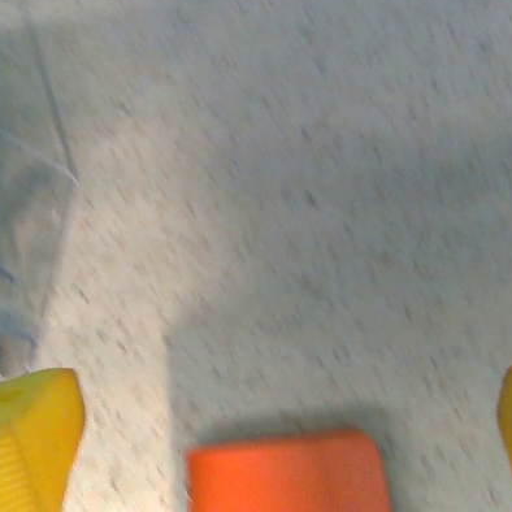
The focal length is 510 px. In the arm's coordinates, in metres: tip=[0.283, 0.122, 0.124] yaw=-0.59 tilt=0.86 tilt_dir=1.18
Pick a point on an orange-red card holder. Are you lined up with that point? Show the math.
Orange-red card holder: pixel (287, 476)
Spot straight below the gripper: (355, 399)
Gap right in the image: about -0.023 m
Gap up in the image: about -0.025 m
Image right, in the arm's axes = (cos(yaw), sin(yaw)) = (cos(-0.59), sin(-0.59)) = (0.831, -0.556)
Image up, in the arm's axes = (-sin(yaw), cos(yaw)) = (0.556, 0.831)
Move = gap right * image right + gap up * image up = -0.023 * (0.831, -0.556) + (-0.025) * (0.556, 0.831) = (-0.033, -0.008) m
New position = tip + move = (0.283, 0.122) + (-0.033, -0.008) = (0.250, 0.114) m
Distance to move = sqrt((-0.033)^2 + (-0.008)^2) = 0.034 m
Lined up (within 0.02 m)? 0.034 >= 0.02, so no
